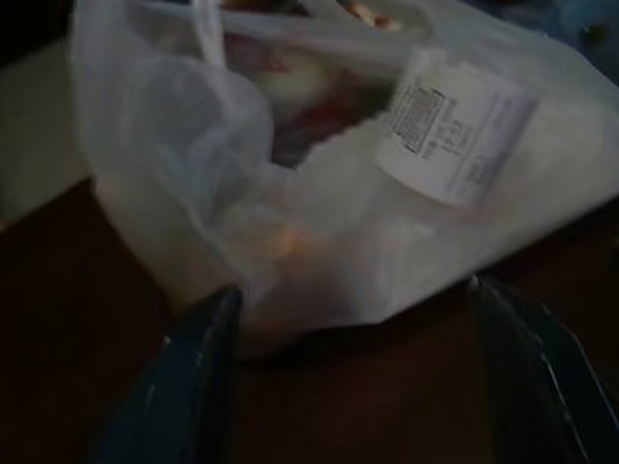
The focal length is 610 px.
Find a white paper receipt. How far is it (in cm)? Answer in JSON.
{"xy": [444, 139], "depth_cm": 25.2}
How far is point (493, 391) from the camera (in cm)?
9.9
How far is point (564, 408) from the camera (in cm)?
7.4
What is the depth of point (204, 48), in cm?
30.4
